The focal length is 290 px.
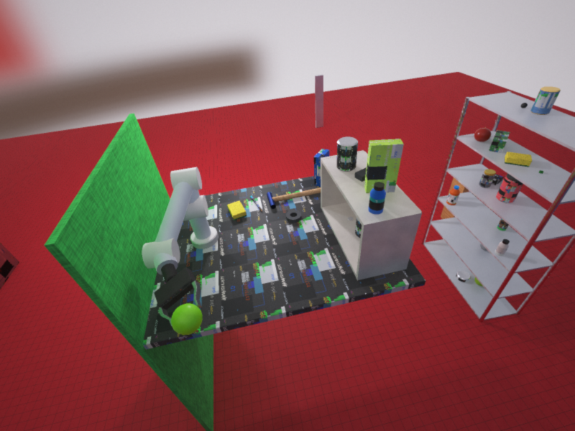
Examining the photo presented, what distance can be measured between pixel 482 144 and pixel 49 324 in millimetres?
3077

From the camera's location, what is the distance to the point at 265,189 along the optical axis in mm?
1517

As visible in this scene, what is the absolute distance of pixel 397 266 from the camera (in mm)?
1022

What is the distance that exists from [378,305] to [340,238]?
1.020 metres

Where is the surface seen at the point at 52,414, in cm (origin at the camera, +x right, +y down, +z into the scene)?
(-130.2, 110.6, 159.9)

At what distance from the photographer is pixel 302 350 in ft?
5.788

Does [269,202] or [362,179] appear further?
[269,202]

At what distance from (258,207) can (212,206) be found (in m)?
0.239

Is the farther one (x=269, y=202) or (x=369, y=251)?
(x=269, y=202)

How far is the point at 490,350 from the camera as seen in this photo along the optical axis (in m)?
1.676

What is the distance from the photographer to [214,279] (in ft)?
3.535

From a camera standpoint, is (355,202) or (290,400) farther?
(290,400)

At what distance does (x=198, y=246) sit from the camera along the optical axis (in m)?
1.195

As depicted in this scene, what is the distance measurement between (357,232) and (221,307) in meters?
0.588

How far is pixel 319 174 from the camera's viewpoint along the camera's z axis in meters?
1.446

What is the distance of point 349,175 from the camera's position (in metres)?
1.072

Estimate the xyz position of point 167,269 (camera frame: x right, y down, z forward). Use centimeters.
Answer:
(-37.4, 16.9, 89.6)
